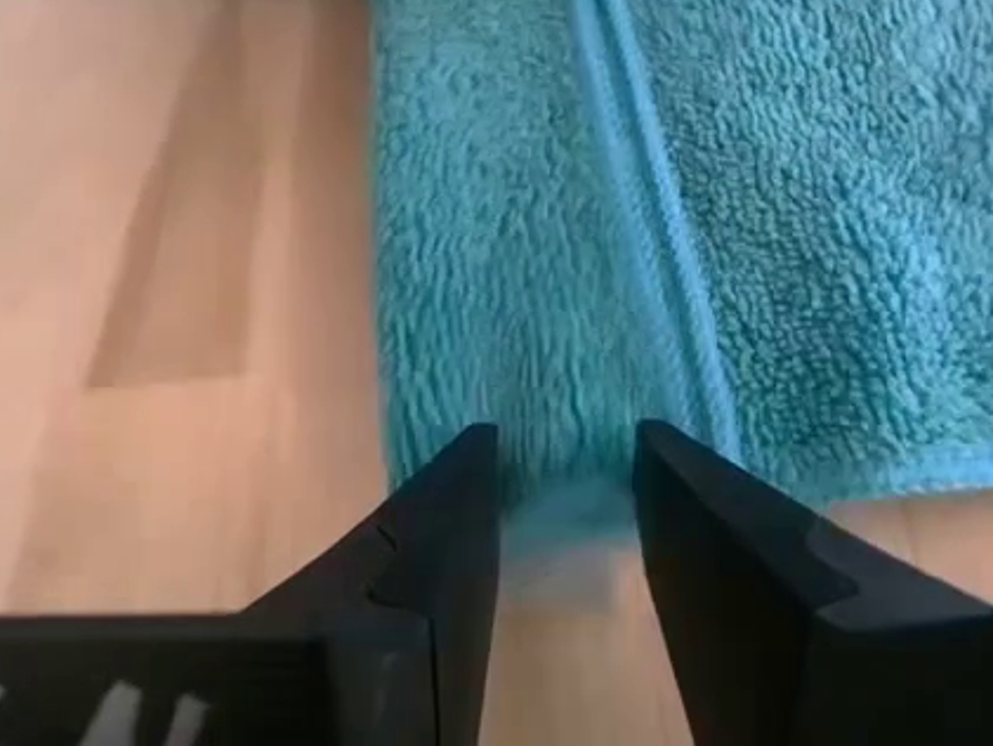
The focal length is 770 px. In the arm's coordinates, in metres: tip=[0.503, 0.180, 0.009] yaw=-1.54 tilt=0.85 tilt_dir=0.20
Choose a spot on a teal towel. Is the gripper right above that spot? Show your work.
Teal towel: pixel (812, 145)
Spot straight below the gripper: (574, 456)
Error right in the picture ≈ 0.042 m
Error up in the picture ≈ 0.053 m
Picture right, in the arm's axes = (cos(yaw), sin(yaw)) = (cos(-1.54), sin(-1.54)) = (0.031, -1.000)
Picture up, in the arm's axes = (-sin(yaw), cos(yaw)) = (1.000, 0.031)
Move = error right × picture right + error up × picture up = 0.042 × (0.031, -1.000) + 0.053 × (1.000, 0.031) = (0.054, -0.040) m
New position = tip + move = (0.503, 0.180) + (0.054, -0.040) = (0.557, 0.140) m
Distance to move = √(0.054² + (-0.040)²) = 0.067 m
Lined up (within 0.02 m)? 0.067 ≥ 0.02, so no
